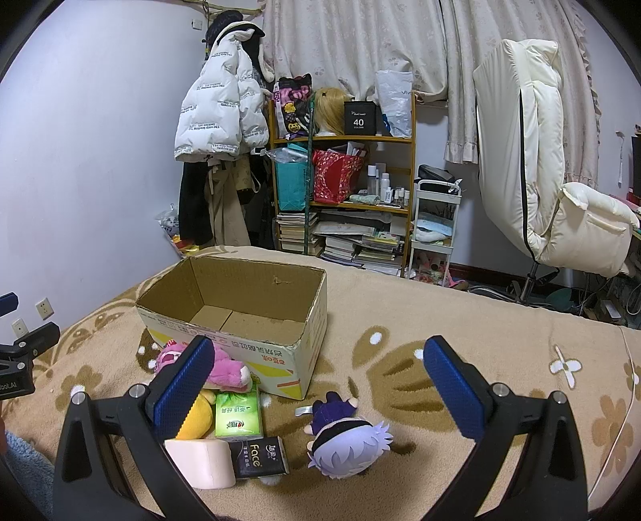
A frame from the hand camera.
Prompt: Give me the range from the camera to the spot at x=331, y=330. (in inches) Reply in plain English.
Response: The range from the camera to the spot at x=331, y=330 is 15.6 in.

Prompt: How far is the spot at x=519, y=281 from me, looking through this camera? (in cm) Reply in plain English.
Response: In camera coordinates, the spot at x=519, y=281 has a depth of 113.1 cm.

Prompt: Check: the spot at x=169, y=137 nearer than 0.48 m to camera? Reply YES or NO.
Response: NO

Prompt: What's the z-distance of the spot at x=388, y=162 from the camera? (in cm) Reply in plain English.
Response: From where the picture was taken, the spot at x=388, y=162 is about 121.6 cm away.

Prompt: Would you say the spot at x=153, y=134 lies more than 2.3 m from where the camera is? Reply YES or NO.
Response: NO

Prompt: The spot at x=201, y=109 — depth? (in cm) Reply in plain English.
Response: Measured from the camera, the spot at x=201, y=109 is 80.9 cm away.

